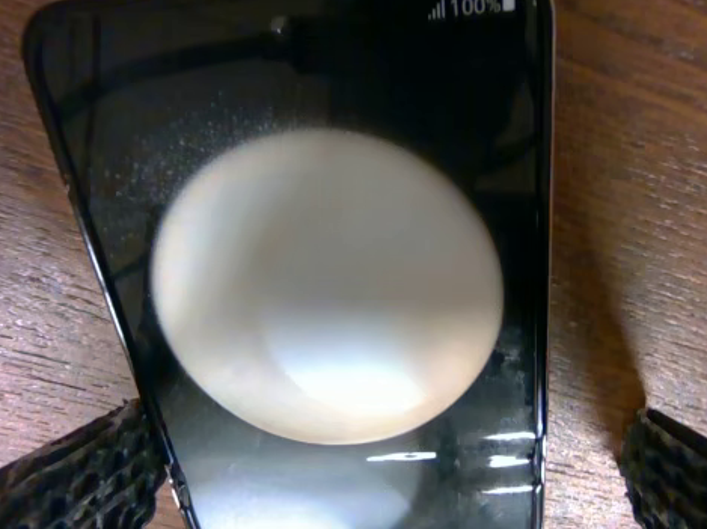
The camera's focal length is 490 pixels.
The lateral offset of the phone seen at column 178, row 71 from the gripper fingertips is 1.3in to the left.
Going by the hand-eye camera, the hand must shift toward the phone up.
